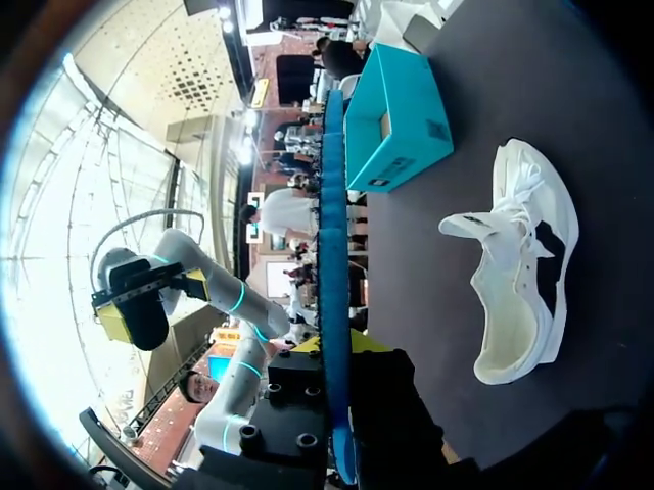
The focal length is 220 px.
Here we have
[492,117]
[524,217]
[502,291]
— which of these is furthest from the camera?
[492,117]

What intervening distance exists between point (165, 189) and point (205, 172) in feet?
4.54

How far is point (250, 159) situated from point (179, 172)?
2381 mm

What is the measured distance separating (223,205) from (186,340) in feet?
13.86

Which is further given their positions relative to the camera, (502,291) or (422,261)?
(422,261)

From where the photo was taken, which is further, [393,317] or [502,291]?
[393,317]

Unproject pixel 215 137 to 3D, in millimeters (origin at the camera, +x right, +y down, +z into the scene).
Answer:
(-3661, -3296, 4788)

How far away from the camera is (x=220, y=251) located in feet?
19.27

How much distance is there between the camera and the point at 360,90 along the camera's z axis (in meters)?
0.52

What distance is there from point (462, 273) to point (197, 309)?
6596mm

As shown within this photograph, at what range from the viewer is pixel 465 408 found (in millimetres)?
286

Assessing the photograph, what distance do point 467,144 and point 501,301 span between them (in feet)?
0.94

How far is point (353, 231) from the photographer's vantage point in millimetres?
2423

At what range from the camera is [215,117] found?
4.55 meters

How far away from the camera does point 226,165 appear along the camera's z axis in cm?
539.3

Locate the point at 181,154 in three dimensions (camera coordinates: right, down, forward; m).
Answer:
(-4.845, -2.921, 4.667)

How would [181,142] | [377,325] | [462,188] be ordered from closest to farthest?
[462,188] → [377,325] → [181,142]

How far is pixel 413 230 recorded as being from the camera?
54.4 cm

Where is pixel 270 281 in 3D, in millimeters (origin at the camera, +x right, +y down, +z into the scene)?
(-2200, 922, 6324)

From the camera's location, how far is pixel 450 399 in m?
0.34

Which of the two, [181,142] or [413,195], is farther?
[181,142]

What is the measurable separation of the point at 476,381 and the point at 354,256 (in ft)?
8.28

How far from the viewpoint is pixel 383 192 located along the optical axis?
0.74 metres
